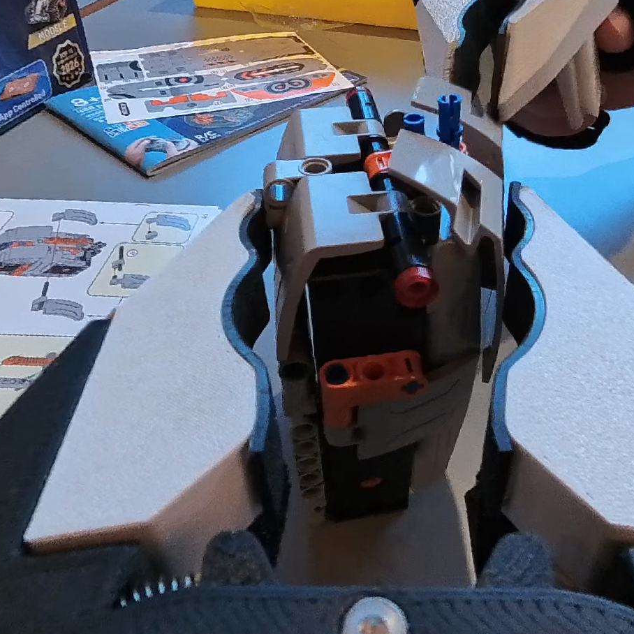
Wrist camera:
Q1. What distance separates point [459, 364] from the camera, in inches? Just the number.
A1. 4.8

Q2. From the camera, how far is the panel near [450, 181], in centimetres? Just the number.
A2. 10.8

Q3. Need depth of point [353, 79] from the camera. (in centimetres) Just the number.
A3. 40.6

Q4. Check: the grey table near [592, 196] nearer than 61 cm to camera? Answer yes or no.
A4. yes

